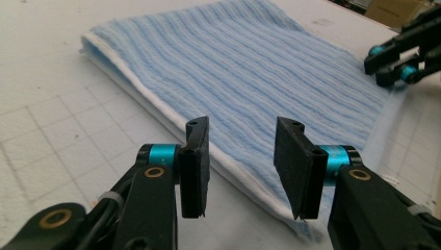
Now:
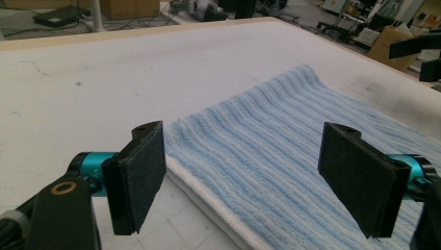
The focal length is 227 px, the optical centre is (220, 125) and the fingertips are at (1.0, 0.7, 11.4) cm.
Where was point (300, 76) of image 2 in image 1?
[245, 4]
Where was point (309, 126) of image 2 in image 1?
[241, 42]
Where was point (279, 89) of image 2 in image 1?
[220, 10]
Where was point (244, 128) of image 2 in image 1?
[177, 37]
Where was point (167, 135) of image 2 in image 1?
[108, 31]
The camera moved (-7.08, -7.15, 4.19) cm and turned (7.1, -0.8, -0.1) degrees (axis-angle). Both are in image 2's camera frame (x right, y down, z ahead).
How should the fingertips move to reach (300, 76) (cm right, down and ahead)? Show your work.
In image 1: (245, 4)
Lens distortion: small
With the camera's turn undone = (245, 4) rotated by (-7.1, 0.8, 0.1) degrees = (247, 38)
Disparity in x = 247 - 300 = -53 px
Pixels from centre = 247 - 220 = 27 px
Depth = (focal length * move right - pixels from centre * move ahead) / disparity = (227 * (-7.08) - 27 * 4.19) / (-53) = (-1607.16 - 113.13) / (-53) = -1720.29 / (-53) = 32.5 cm
Right of the camera = (x - centre x) * depth / focal length = (300 - 220) * 32.5 / 227 = 11.5 cm
Down from the camera = (y - centre y) * depth / focal length = (76 - 125) * 32.5 / 227 = -7.0 cm
Offset = (right, down, depth) - fingertips = (11.5, -7.0, 32.5) - (1.0, 0.7, 11.4) = (10.5, -7.7, 21.1) cm
If I closed now, would that point be between the fingertips? no
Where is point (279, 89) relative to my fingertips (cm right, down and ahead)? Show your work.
In image 1: (220, 10)
Lens distortion: small
With the camera's turn undone = (220, 10) rotated by (-7.1, 0.8, 0.1) degrees = (223, 43)
Disparity in x = 223 - 279 = -56 px
Pixels from centre = 223 - 220 = 3 px
Depth = (focal length * move right - pixels from centre * move ahead) / disparity = (227 * (-7.08) - 3 * 4.19) / (-56) = (-1607.16 - 12.57) / (-56) = -1619.73 / (-56) = 28.9 cm
Right of the camera = (x - centre x) * depth / focal length = (279 - 220) * 28.9 / 227 = 7.5 cm
Down from the camera = (y - centre y) * depth / focal length = (89 - 125) * 28.9 / 227 = -4.6 cm
Offset = (right, down, depth) - fingertips = (7.5, -4.6, 28.9) - (1.0, 0.7, 11.4) = (6.5, -5.3, 17.5) cm
If I closed now, would that point be between the fingertips? no
